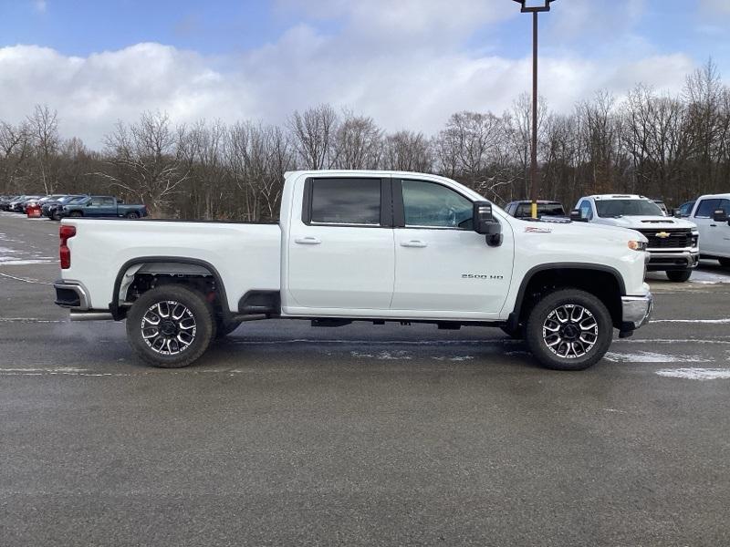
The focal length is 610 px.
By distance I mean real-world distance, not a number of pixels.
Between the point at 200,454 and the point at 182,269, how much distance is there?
2622mm

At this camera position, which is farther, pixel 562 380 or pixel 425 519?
pixel 562 380

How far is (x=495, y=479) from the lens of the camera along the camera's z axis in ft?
12.8

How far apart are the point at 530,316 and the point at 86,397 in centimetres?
438

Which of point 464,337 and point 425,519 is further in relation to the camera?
point 464,337

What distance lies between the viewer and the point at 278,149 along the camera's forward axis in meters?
46.7

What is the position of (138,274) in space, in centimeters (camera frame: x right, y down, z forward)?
(-243, 1, 657)

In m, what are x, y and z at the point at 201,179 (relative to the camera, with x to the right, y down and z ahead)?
(-12.64, -7.29, 47.34)

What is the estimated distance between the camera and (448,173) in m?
56.7

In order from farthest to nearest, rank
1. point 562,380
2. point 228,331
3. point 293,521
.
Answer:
1. point 228,331
2. point 562,380
3. point 293,521

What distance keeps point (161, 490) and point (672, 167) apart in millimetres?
51087

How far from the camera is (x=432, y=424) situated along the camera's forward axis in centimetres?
486

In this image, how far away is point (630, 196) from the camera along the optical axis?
15625 mm

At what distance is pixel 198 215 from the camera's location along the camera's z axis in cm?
4597

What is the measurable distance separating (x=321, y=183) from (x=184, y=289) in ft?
5.99

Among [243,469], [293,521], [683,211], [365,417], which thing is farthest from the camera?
[683,211]

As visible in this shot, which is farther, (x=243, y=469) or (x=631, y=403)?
(x=631, y=403)

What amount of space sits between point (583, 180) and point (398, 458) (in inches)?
2031

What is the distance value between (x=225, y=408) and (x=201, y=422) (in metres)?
0.36

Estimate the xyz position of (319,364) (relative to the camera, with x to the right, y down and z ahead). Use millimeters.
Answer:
(-495, 995, 6723)

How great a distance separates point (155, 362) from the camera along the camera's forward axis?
6.45 m

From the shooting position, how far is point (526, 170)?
171 ft

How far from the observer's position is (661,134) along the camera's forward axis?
161 ft
